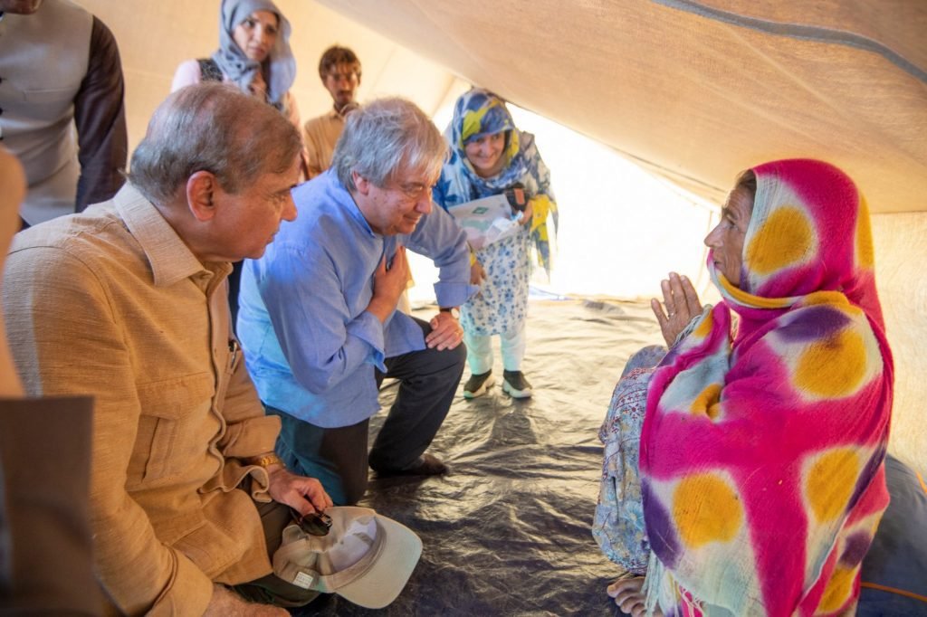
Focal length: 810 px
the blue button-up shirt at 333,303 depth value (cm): 206.2
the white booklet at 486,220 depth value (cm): 300.7
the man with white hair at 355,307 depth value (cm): 219.1
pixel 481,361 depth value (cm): 325.8
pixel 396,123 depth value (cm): 205.4
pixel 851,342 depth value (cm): 157.0
